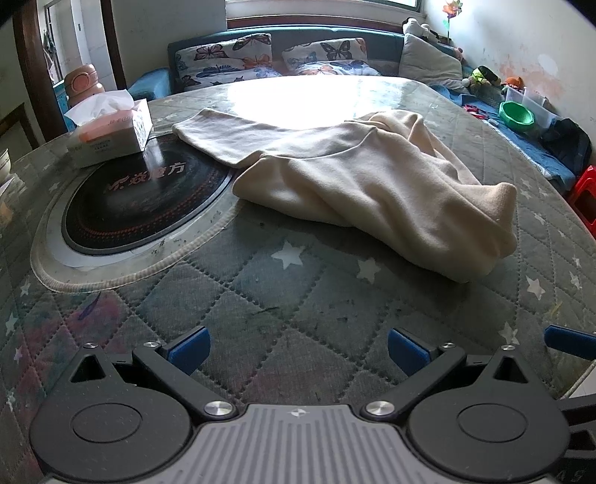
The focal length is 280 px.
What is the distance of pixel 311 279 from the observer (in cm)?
19.4

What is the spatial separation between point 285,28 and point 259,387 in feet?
6.681

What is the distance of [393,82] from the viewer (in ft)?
1.747

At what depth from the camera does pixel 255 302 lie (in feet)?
0.600

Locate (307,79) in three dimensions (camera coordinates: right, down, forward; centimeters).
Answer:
(1.9, -39.5, 50.5)

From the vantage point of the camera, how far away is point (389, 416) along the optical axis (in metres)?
0.057

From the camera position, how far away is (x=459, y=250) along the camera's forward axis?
0.167 meters

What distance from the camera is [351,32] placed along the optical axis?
4.695 ft

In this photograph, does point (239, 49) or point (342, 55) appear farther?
point (342, 55)

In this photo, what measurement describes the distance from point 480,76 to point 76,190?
241.7 centimetres

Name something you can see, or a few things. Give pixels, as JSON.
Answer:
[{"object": "round table", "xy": [536, 209]}]

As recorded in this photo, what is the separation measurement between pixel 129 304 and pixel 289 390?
0.437 ft

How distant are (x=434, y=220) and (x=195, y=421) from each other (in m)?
0.189

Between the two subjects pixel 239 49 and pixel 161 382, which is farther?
pixel 239 49

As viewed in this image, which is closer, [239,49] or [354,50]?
[239,49]

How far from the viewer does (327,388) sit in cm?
14.8

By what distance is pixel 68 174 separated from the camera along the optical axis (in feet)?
1.017

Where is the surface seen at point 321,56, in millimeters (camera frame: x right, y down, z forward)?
(150, -1358, 1451)
